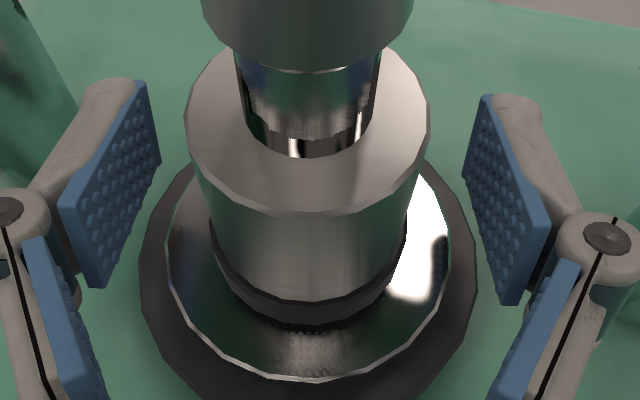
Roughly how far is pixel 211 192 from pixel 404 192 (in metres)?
0.036

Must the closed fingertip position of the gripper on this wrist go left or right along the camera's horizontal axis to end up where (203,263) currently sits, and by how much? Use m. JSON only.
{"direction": "left", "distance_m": 0.029}

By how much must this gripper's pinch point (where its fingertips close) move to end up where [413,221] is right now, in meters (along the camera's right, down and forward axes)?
(0.029, 0.019, 0.024)

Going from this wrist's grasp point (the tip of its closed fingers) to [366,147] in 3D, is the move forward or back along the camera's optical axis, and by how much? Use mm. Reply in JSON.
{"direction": "back", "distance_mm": 31}

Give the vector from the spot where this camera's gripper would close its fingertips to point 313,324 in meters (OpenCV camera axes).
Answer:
(0.000, 0.045, 0.008)

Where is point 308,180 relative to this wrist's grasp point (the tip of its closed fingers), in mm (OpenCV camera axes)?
(0, 10, -35)

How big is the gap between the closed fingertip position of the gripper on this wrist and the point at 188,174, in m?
0.058

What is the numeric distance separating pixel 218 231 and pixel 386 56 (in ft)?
0.173

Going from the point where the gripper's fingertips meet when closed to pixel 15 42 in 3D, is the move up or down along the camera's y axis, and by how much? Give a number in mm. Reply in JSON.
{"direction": "up", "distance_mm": 28}

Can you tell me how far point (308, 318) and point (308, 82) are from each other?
72mm

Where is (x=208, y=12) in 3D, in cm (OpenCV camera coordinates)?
(-1.5, -2.6, 7.8)

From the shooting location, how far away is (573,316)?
0.086 m

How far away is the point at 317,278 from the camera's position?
0.122 m

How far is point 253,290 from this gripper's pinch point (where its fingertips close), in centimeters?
3.8

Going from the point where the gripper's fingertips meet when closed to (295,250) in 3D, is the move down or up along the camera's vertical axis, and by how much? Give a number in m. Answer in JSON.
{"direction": "down", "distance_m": 0.023}

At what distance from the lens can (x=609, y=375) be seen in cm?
16.0

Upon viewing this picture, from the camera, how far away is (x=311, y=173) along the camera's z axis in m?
0.102

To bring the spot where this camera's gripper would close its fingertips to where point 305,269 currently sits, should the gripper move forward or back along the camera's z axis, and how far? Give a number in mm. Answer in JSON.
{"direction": "back", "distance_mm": 18}

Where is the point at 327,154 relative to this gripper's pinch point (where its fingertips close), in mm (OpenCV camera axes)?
(3, 5, -34)

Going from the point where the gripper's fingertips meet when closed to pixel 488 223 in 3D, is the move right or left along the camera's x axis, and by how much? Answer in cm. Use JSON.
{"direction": "right", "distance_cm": 3.9}
